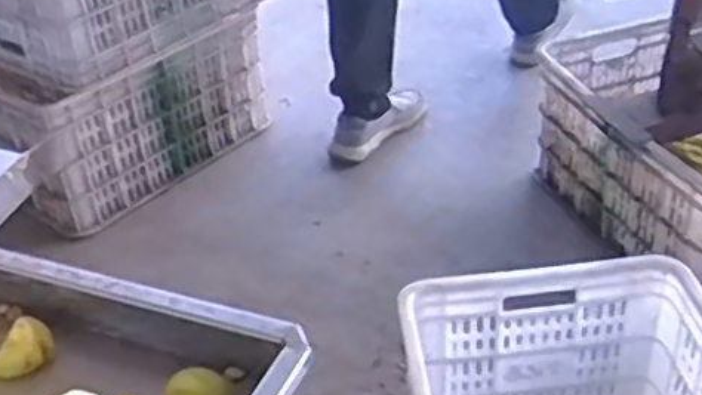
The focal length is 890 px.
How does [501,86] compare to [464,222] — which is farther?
[501,86]

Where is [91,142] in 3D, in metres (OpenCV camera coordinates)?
(-0.438, -0.093, 1.523)

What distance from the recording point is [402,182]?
1.608 metres

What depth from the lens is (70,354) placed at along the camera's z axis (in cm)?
82.8

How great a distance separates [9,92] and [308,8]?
2.965 ft

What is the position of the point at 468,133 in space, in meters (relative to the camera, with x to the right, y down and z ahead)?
(0.231, -0.125, 1.720)

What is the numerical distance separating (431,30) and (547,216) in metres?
0.700

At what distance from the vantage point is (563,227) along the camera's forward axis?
1.463m

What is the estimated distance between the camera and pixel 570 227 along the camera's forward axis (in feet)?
4.773

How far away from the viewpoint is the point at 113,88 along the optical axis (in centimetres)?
152.1

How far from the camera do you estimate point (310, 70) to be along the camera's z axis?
1.945 meters

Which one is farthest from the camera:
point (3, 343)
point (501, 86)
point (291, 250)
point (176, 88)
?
point (501, 86)

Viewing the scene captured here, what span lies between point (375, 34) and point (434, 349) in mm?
771

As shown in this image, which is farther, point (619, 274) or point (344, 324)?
point (344, 324)

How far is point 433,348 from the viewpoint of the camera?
1.080m

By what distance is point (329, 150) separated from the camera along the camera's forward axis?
1.668 meters

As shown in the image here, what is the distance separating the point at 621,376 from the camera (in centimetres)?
112.8

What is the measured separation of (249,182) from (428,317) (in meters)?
0.678

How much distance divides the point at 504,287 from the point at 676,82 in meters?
0.455

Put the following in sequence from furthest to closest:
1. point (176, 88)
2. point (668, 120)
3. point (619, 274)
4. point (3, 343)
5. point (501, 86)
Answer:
point (501, 86) → point (176, 88) → point (668, 120) → point (619, 274) → point (3, 343)

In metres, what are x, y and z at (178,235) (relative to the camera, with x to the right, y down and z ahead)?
(-0.297, 0.066, 1.555)

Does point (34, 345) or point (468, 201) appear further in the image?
point (468, 201)

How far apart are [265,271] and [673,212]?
0.636m
